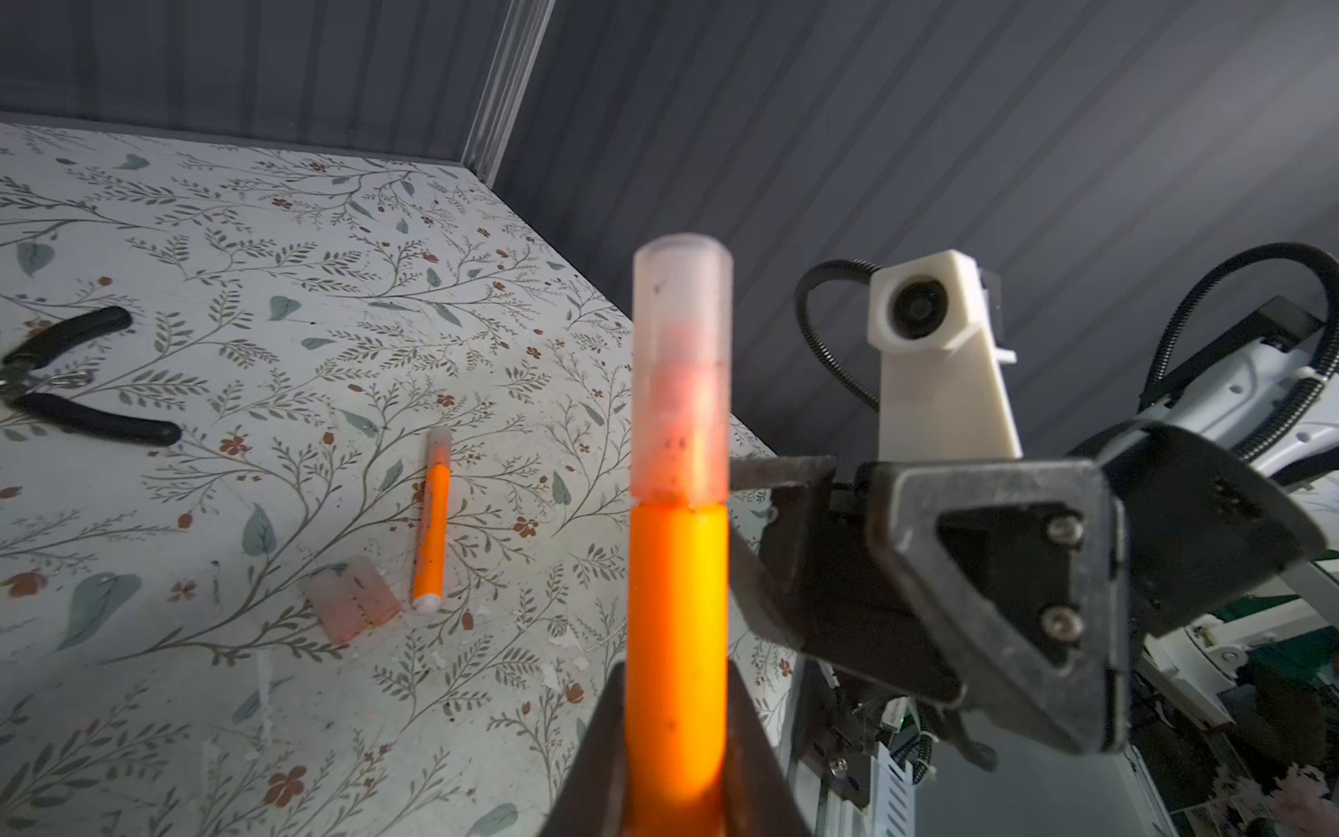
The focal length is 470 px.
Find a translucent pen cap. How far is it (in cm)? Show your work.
Position in the image: (681, 266)
Opposite edges: (633, 369), (730, 370)
Size in pixels = √((730 − 633)² + (370 − 369)²) = 97 px
Actual size ≈ 1.4 cm
Depth = focal length × actual size / size in pixels = 470 × 1.4 / 97 = 6.8 cm
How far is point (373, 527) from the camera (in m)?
0.298
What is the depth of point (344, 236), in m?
0.458
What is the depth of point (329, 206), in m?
0.473
